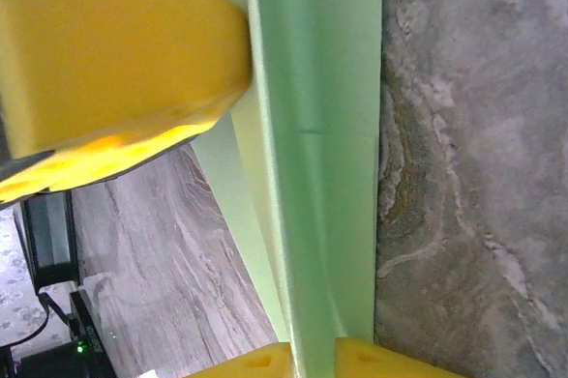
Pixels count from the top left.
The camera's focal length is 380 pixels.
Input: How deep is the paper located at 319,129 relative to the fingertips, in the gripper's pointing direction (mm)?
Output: 16mm.
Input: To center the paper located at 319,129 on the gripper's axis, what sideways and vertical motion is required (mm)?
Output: Right 1mm / up 53mm.
